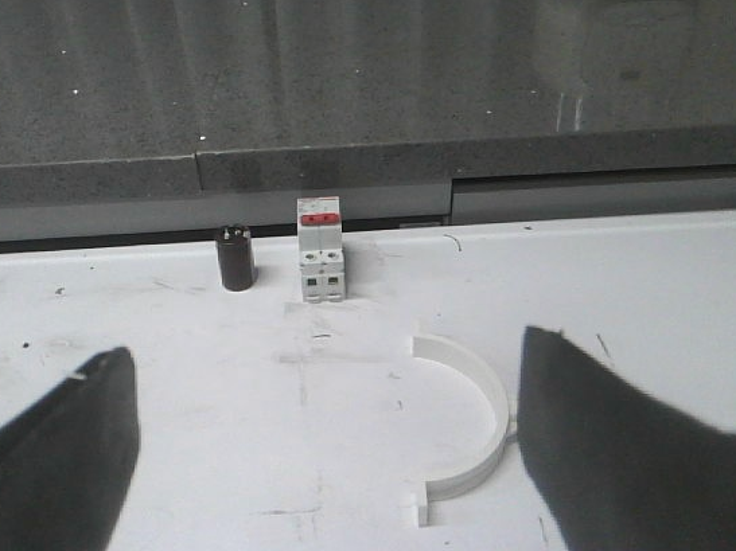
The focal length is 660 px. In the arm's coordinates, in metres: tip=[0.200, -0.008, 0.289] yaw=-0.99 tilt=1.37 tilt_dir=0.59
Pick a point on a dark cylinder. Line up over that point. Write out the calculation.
Dark cylinder: at (233, 241)
Where the gripper would land: below the picture
Gap right in the picture ≈ -0.091 m
Gap up in the picture ≈ 0.362 m
Picture right, in the arm's axes = (cos(yaw), sin(yaw)) = (cos(-0.99), sin(-0.99)) = (0.549, -0.836)
Picture up, in the arm's axes = (-sin(yaw), cos(yaw)) = (0.836, 0.549)
Move = gap right * picture right + gap up * picture up = -0.091 * (0.549, -0.836) + 0.362 * (0.836, 0.549) = (0.253, 0.275) m
New position = tip + move = (0.200, -0.008) + (0.253, 0.275) = (0.453, 0.267) m
Length of the move = sqrt(0.253^2 + 0.275^2) = 0.374 m
Lined up to begin with (within 0.02 m)? 0.374 >= 0.02, so no
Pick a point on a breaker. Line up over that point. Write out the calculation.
Breaker: at (319, 221)
Where the gripper would land: below the picture
Gap right in the picture ≈ -0.019 m
Gap up in the picture ≈ 0.357 m
Picture right, in the arm's axes = (cos(yaw), sin(yaw)) = (cos(-0.99), sin(-0.99)) = (0.549, -0.836)
Picture up, in the arm's axes = (-sin(yaw), cos(yaw)) = (0.836, 0.549)
Move = gap right * picture right + gap up * picture up = -0.019 * (0.549, -0.836) + 0.357 * (0.836, 0.549) = (0.288, 0.212) m
New position = tip + move = (0.200, -0.008) + (0.288, 0.212) = (0.488, 0.204) m
Length of the move = sqrt(0.288^2 + 0.212^2) = 0.358 m
Lined up to begin with (within 0.02 m)? 0.358 >= 0.02, so no
